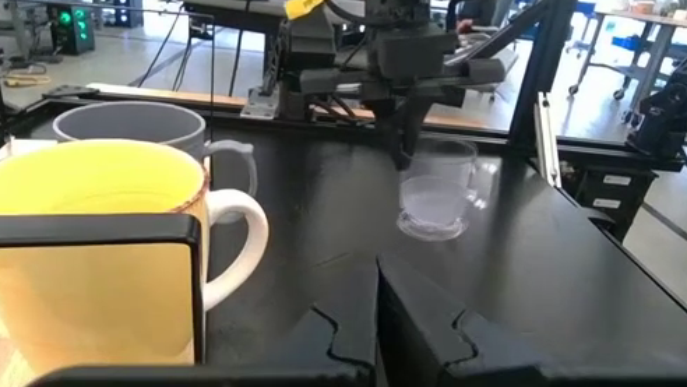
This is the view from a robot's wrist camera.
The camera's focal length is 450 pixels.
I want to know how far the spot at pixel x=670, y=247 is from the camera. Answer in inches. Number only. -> 87.8
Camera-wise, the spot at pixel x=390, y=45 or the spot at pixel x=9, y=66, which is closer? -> spot at pixel x=390, y=45
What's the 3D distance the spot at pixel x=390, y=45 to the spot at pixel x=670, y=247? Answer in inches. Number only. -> 97.5
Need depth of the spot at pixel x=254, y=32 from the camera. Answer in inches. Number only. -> 40.2
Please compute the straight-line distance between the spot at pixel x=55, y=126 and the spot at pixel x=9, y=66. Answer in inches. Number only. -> 166.0
